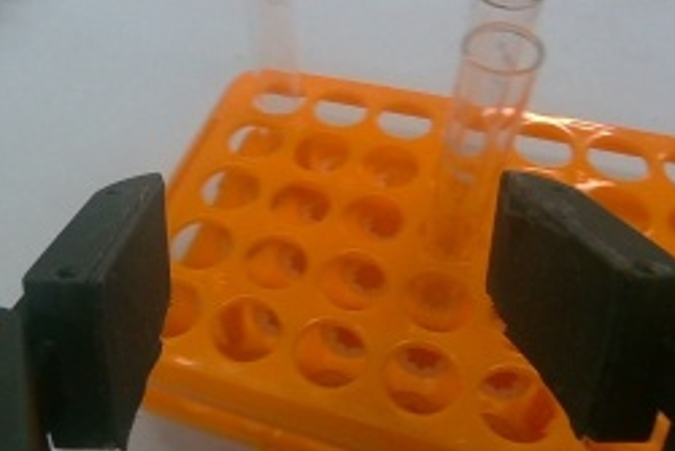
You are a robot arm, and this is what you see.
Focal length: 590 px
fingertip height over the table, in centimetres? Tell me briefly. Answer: I'd estimate 9.1 cm.
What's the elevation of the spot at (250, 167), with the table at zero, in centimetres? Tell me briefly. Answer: It's 4.9 cm up.
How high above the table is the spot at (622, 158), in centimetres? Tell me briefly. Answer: Its height is 4.2 cm.
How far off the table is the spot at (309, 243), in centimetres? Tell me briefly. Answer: Its height is 4.9 cm.
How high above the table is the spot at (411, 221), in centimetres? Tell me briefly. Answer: It's 4.9 cm up.
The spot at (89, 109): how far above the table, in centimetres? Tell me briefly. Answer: Its height is 0.0 cm.
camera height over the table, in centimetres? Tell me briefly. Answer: The camera is at 18.3 cm.
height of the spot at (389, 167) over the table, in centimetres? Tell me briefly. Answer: It's 4.6 cm up.
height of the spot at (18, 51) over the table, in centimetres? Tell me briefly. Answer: It's 0.0 cm up.
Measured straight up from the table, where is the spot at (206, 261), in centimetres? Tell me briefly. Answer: It's 4.4 cm up.
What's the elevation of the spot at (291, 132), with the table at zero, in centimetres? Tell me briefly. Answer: It's 4.8 cm up.
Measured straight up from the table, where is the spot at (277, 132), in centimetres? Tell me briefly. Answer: It's 4.8 cm up.
